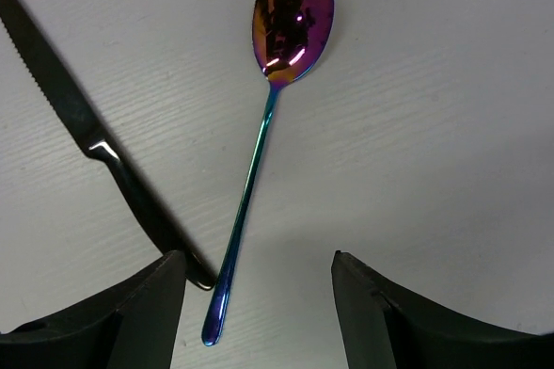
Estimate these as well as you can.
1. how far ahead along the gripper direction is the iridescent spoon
9.5 cm.
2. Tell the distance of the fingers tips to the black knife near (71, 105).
14.2 cm.
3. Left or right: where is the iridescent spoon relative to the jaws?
Right.
